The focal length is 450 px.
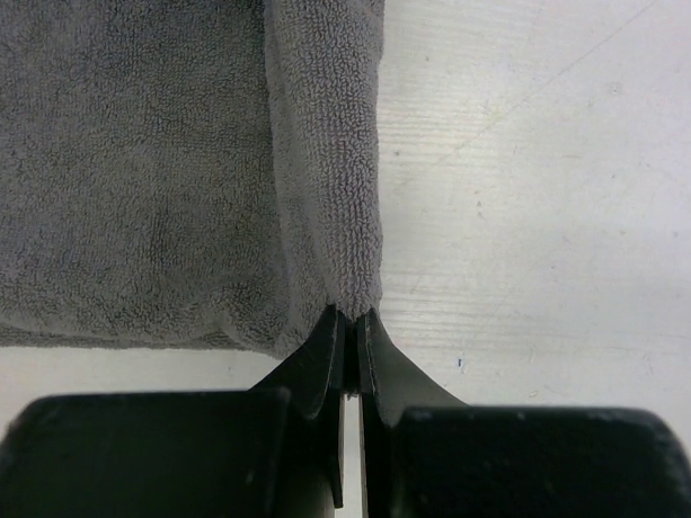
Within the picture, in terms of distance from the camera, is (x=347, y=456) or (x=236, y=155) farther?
(x=347, y=456)

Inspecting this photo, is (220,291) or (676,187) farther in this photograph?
(676,187)

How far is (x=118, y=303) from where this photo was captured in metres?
0.18

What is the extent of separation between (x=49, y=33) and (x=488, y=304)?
0.723ft

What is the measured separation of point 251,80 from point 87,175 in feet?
0.25

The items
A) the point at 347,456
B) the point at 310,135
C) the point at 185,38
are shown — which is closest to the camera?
the point at 310,135

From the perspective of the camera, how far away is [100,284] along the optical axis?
18.3 centimetres

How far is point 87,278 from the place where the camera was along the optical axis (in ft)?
0.60

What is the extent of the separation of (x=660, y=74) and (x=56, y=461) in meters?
0.26

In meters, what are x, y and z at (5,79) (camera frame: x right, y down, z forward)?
(-0.133, -0.070, 0.175)

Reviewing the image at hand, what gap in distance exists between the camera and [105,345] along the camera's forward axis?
19.6 cm

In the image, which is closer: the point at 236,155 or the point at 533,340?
the point at 236,155

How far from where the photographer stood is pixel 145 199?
0.605 feet

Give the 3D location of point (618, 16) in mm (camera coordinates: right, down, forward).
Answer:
(124, -111, 198)

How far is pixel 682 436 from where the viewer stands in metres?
0.24

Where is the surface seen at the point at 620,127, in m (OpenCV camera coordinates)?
(0.131, -0.062, 0.207)

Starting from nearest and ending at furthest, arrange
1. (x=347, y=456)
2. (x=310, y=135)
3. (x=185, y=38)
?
(x=310, y=135) < (x=185, y=38) < (x=347, y=456)

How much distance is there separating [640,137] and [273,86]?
173 millimetres

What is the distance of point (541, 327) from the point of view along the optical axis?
220 millimetres

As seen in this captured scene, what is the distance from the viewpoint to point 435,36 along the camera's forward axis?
0.639 ft

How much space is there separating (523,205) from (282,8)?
5.33 inches

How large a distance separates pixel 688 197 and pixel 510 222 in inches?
3.64

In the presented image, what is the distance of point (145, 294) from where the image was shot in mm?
184
